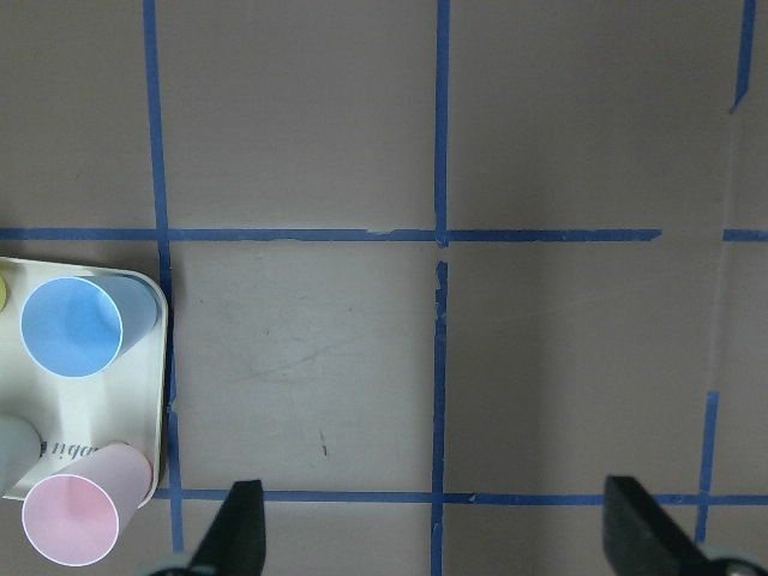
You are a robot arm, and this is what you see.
how far sideways is the cup at (81,321) from the tool tip
(A) right 270 mm
(B) left 270 mm
B
How far should the end effector advance along its axis to be level with the cup at (81,321)?
(A) 195 mm
(B) 303 mm
B
